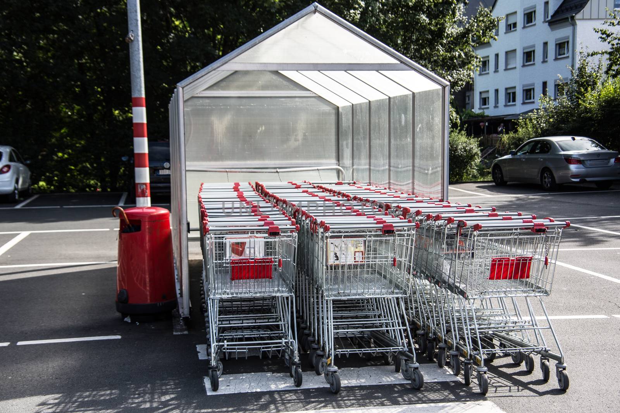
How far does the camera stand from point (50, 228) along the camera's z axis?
13242 mm

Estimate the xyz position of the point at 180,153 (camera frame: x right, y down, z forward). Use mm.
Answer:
(-1308, -540, 6477)

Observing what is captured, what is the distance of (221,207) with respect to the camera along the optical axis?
6.46 m

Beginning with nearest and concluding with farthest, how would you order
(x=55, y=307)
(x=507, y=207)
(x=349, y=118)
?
(x=55, y=307) < (x=349, y=118) < (x=507, y=207)

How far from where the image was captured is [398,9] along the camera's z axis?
20.8m

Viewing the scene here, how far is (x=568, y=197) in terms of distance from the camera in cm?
1752

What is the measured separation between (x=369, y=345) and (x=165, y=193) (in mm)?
12840

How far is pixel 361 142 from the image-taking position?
11164 millimetres

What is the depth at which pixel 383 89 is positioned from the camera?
9.40m

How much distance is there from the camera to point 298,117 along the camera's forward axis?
1183 cm

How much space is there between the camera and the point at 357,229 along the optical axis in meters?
5.15

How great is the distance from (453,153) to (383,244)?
18454mm

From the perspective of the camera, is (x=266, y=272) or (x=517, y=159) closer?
(x=266, y=272)

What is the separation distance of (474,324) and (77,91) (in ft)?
58.2

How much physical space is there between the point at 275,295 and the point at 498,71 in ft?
153

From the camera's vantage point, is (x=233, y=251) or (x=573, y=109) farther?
(x=573, y=109)

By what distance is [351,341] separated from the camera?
6.02 m

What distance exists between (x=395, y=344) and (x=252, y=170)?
22.2 ft

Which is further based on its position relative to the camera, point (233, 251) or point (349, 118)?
point (349, 118)

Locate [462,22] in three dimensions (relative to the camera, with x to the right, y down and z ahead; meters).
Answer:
(5.81, -7.01, 24.41)

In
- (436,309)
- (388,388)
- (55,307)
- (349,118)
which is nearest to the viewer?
(388,388)

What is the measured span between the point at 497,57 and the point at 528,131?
2571 centimetres

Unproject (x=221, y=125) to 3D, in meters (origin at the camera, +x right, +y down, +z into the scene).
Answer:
(-1.59, -1.47, 11.57)
